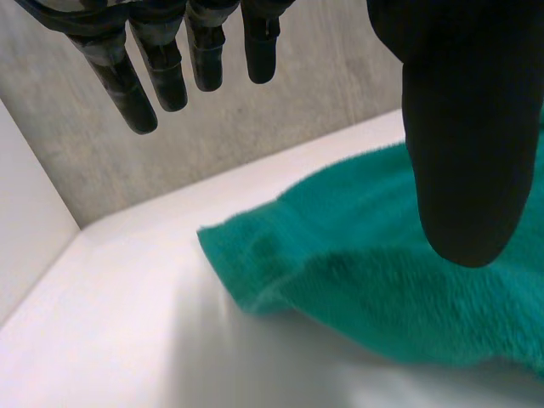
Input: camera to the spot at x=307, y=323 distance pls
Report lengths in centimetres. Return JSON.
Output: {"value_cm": 22.5}
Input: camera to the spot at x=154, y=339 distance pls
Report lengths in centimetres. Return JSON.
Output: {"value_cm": 25.5}
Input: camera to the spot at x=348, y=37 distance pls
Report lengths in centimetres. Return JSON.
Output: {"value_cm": 61.1}
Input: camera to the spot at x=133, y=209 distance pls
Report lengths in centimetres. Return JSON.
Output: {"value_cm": 61.7}
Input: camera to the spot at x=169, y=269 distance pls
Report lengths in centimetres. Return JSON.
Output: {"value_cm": 35.3}
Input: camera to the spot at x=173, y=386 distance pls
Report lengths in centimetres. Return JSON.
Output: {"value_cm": 20.8}
